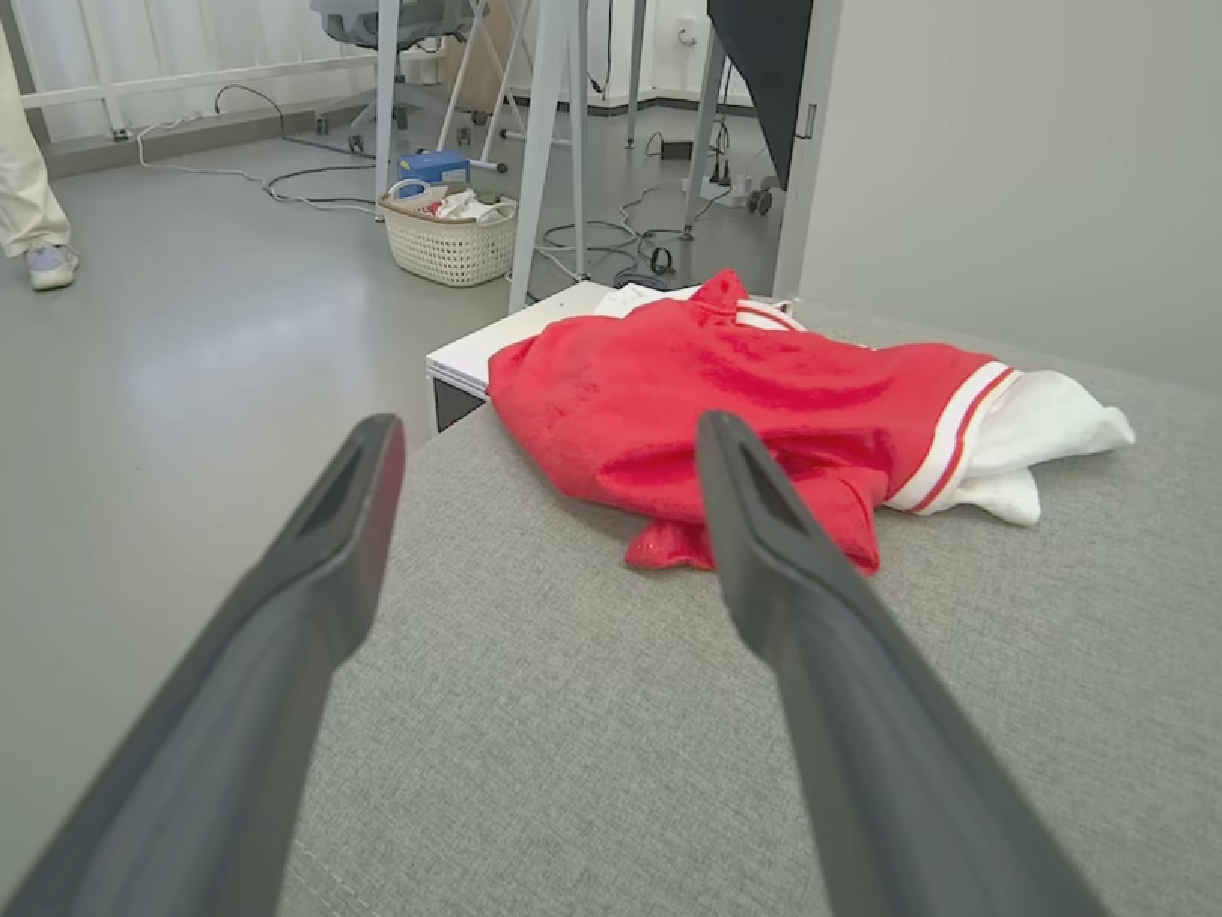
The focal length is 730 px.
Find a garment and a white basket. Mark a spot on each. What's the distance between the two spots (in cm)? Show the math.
Garment: at (906, 425), depth ≈ 31.7 cm
White basket: at (458, 252), depth ≈ 147.5 cm
Gap in the image plane ≈ 41.4 cm
Depth gap = 147.5 - 31.7 = 115.8 cm
Straight-line distance = sqrt(gap in the image plane^2 + depth gap^2) = sqrt(41.4^2 + 115.8^2) = 123.0 cm
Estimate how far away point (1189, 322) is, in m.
0.594
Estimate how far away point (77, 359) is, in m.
1.355
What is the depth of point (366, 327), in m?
1.432
